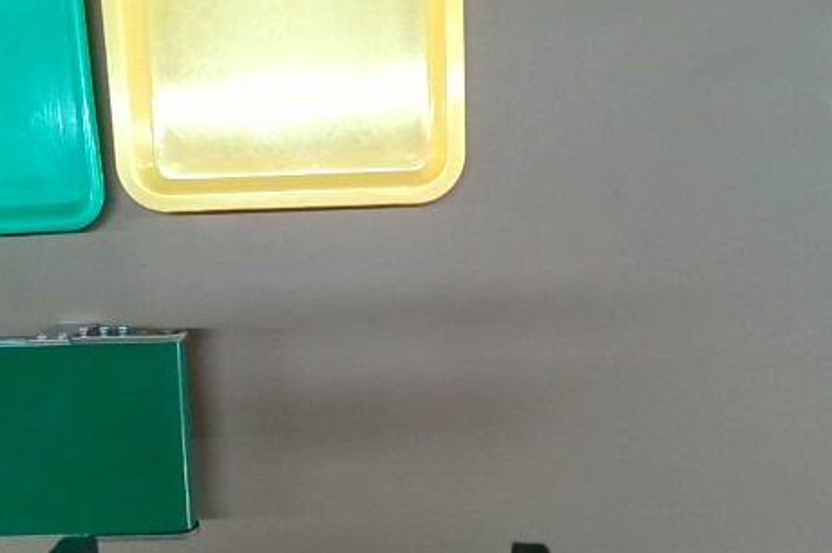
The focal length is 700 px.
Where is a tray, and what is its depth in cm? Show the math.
Location: (286, 67)
Edges: (107, 40), (461, 36)
Size in pixels = √((461 - 107)² + (40 - 36)²) = 354 px
Real size ≈ 26.4 cm
Distance from the camera = focal length × real size / size in pixels = 700 × 26.4 / 354 = 52.2 cm
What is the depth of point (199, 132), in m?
0.551
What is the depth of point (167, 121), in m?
0.549
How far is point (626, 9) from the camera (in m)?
0.540
